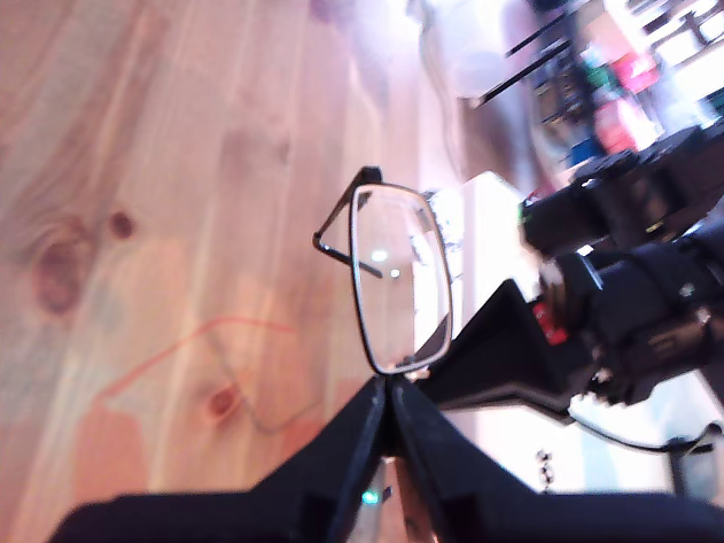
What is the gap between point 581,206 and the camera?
47.1 centimetres

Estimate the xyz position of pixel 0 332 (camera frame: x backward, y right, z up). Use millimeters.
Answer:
(-215, -148, -25)

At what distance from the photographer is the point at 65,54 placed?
0.28m

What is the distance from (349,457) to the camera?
0.294 feet

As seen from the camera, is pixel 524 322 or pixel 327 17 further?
pixel 327 17

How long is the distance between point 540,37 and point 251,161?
9.191ft

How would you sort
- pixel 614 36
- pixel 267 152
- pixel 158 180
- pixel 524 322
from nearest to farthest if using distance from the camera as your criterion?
1. pixel 524 322
2. pixel 158 180
3. pixel 267 152
4. pixel 614 36

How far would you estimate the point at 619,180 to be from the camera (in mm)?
430

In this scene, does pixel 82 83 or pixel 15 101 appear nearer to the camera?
pixel 15 101

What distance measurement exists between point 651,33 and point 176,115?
135.48 inches

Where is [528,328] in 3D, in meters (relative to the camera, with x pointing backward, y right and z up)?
(-0.237, 0.076, -0.026)

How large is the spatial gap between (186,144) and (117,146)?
0.132 ft

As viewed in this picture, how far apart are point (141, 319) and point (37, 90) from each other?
12.4 cm

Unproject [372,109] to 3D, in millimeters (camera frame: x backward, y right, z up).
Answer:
(-446, 9, 138)

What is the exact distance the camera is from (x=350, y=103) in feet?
1.40

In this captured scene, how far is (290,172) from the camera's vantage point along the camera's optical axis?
35.6 cm

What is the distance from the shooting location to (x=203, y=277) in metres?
0.28

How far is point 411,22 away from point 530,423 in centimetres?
41.3

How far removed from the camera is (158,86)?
1.011 feet

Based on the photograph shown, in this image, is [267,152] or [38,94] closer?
[38,94]

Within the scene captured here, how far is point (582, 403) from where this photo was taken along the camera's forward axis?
487 mm

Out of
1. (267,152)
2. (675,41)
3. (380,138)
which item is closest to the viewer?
(267,152)

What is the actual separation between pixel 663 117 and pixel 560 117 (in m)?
0.72
